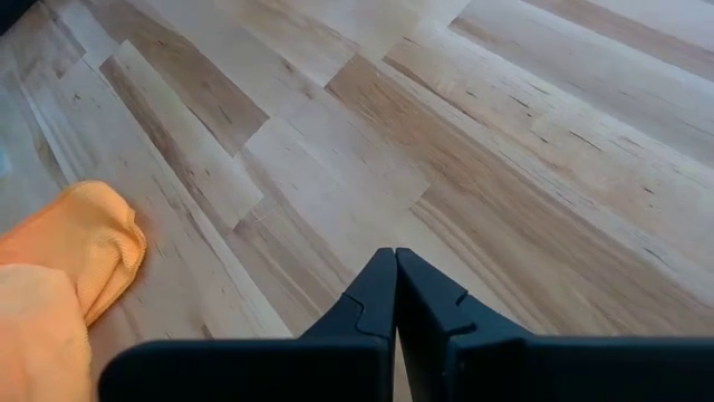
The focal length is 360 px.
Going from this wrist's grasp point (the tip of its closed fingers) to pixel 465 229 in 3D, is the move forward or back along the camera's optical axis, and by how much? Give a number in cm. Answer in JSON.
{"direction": "forward", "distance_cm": 10.3}

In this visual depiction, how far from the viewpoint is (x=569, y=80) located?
0.22 metres

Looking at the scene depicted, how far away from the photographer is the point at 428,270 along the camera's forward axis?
0.288ft

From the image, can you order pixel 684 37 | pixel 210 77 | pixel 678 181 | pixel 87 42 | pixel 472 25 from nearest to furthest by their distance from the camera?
pixel 678 181 < pixel 684 37 < pixel 472 25 < pixel 210 77 < pixel 87 42

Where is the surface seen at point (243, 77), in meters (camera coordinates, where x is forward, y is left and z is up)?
(0.311, 0.104, 0.107)

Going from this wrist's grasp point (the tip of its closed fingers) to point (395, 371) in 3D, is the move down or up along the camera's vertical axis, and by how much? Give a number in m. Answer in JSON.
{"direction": "down", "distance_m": 0.075}

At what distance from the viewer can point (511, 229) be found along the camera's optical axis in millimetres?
204

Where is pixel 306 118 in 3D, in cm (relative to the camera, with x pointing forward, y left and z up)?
(27.5, 4.4, 6.3)

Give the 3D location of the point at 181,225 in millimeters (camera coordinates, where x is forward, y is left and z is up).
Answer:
(279, 142, -18)

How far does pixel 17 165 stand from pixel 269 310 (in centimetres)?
34.9

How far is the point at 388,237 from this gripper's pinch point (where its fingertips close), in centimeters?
11.6

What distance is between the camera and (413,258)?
98 millimetres

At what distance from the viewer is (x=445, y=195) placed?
0.22 m

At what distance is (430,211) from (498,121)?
0.07 m

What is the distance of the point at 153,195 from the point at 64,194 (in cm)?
7.9

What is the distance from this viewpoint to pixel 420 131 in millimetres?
242

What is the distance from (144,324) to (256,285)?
0.10 meters

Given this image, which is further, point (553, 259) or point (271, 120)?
point (271, 120)

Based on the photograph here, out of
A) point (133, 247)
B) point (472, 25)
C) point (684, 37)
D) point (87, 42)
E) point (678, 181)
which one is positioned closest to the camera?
point (678, 181)

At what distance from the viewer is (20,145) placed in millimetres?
385

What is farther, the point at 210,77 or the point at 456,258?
the point at 210,77

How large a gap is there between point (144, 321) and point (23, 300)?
0.268 feet

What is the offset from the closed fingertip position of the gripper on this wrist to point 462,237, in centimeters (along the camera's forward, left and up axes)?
(10.2, -4.7, -0.2)

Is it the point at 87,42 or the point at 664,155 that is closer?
the point at 664,155

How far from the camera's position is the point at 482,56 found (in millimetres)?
245

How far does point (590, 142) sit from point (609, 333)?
103 millimetres

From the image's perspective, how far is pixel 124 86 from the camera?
36.1 centimetres
